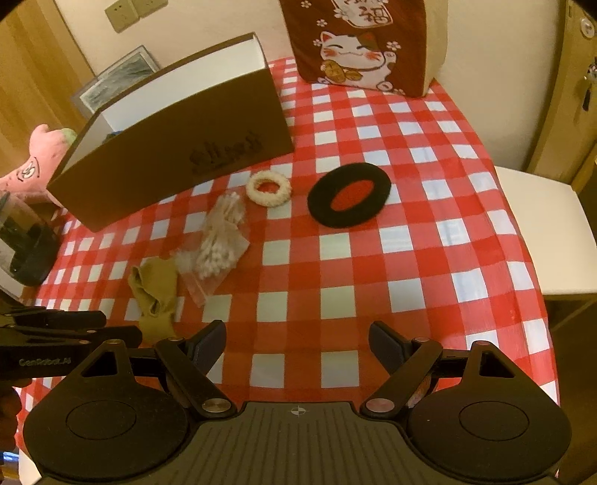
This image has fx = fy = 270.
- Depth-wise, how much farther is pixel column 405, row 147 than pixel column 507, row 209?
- 7.6 centimeters
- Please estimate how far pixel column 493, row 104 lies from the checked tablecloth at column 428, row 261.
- 70.3 centimeters
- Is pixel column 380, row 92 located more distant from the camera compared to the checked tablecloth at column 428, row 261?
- yes
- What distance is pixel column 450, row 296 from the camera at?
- 19.8 centimeters
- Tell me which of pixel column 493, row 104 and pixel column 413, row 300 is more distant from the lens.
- pixel column 493, row 104
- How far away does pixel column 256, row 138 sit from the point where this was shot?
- 30.3 centimeters
